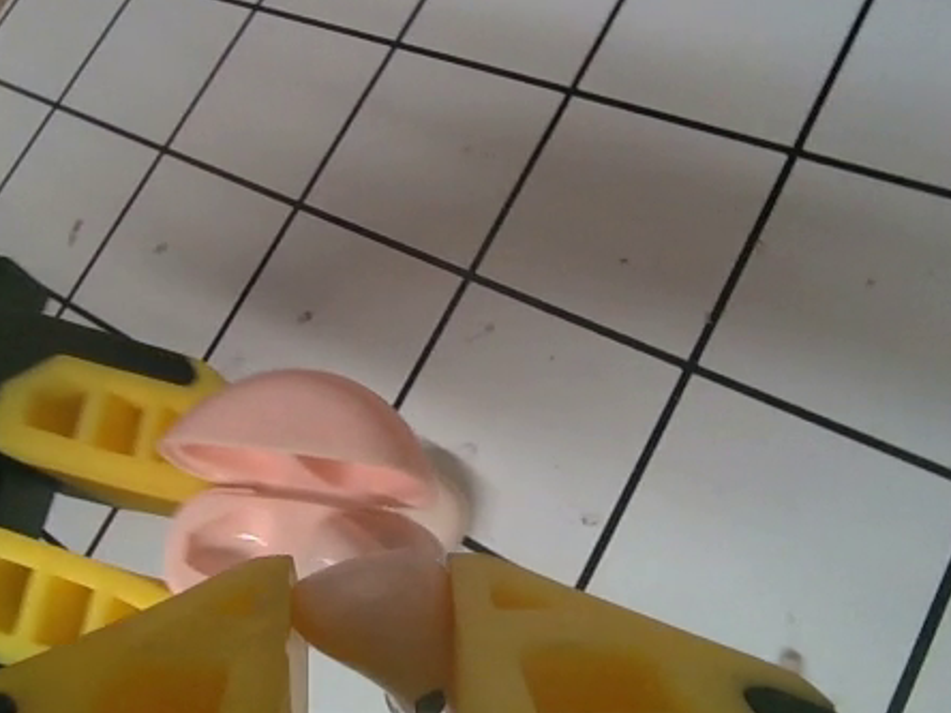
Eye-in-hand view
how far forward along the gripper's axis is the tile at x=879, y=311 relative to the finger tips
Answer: 20.5 cm
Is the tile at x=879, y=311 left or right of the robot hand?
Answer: right
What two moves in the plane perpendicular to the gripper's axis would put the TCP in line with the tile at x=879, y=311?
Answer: 19.0 cm to the right / 7.1 cm down
